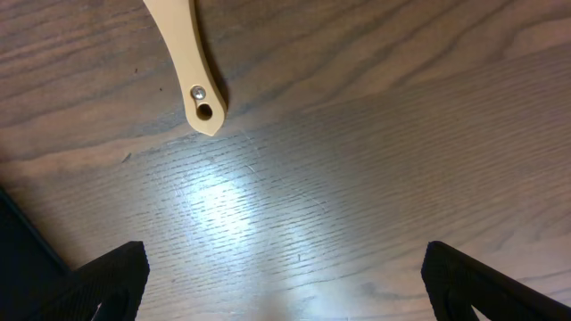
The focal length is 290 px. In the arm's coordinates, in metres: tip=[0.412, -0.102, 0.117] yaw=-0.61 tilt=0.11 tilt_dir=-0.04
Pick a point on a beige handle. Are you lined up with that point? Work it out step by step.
Beige handle: at (173, 12)
Going straight down, the gripper lands at: (268, 144)
Offset right in the image ≈ -0.052 m
Offset up in the image ≈ 0.085 m
Image right, in the arm's axes = (cos(yaw), sin(yaw)) = (cos(-0.61), sin(-0.61)) = (0.820, -0.573)
Image up, in the arm's axes = (-sin(yaw), cos(yaw)) = (0.573, 0.820)
Move = offset right × image right + offset up × image up = -0.052 × (0.820, -0.573) + 0.085 × (0.573, 0.820) = (0.006, 0.099) m
New position = tip + move = (0.412, -0.102) + (0.006, 0.099) = (0.418, -0.003) m
Length of the move = √(0.006² + 0.099²) = 0.099 m
Lined up (within 0.02 m)? 0.099 ≥ 0.02, so no
